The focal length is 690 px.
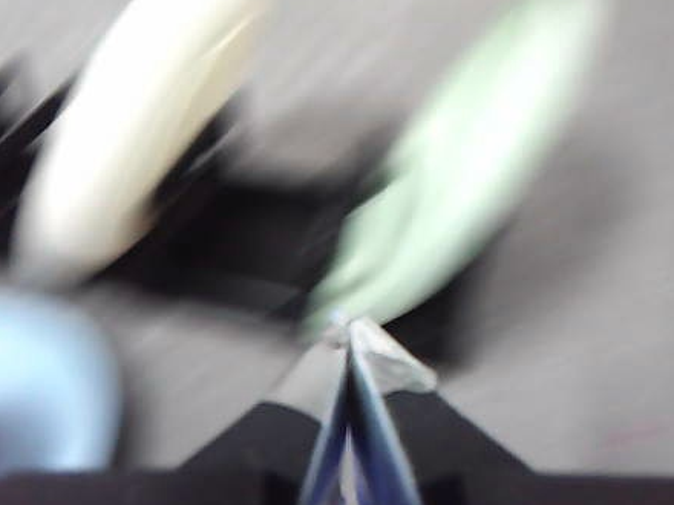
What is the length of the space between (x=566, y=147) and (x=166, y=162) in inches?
11.07

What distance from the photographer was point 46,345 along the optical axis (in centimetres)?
37.7

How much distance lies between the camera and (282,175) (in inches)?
19.25

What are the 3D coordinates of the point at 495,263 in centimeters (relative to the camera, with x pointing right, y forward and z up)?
(9.5, 41.5, -0.7)

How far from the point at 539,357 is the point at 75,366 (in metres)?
0.240

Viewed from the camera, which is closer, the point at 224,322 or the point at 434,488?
the point at 434,488

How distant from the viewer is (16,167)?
16.99 inches

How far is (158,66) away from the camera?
0.293 metres

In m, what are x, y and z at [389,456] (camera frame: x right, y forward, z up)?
(0.007, 0.090, -0.026)

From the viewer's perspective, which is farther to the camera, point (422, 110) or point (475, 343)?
point (422, 110)

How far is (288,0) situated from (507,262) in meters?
0.395

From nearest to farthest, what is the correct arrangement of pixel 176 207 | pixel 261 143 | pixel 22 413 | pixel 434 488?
pixel 434 488 → pixel 22 413 → pixel 176 207 → pixel 261 143

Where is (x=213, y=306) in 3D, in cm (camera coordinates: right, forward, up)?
(-7.0, 39.5, -3.1)

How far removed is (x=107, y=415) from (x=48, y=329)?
0.058 m

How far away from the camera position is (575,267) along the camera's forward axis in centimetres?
40.7

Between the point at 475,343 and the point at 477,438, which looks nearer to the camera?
the point at 477,438

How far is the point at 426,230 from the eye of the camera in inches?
10.13

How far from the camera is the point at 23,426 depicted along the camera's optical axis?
36.1 centimetres

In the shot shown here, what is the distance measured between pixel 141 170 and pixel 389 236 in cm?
15.2

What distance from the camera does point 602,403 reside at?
0.345 metres

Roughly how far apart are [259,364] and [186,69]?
0.530ft

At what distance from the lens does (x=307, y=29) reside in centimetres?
63.4

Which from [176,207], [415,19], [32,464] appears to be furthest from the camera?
[415,19]
